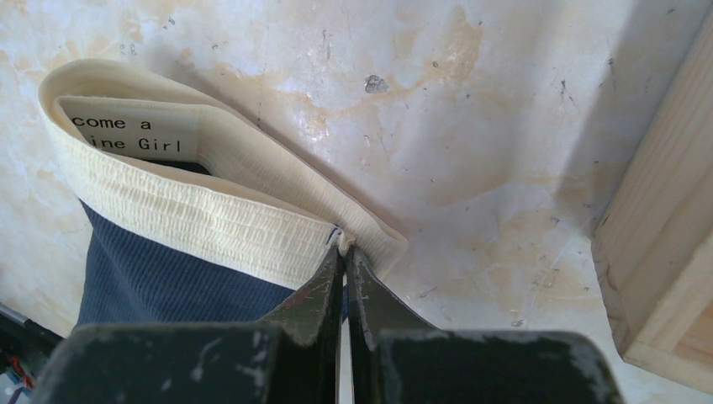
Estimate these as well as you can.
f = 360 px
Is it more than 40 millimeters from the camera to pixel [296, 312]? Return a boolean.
true

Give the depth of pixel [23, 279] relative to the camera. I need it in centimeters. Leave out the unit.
31.7

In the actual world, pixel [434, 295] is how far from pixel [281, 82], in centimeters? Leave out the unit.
10.2

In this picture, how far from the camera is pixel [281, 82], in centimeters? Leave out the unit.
13.5

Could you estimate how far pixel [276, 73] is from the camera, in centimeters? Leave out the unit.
13.4

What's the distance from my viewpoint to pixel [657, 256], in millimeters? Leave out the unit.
70

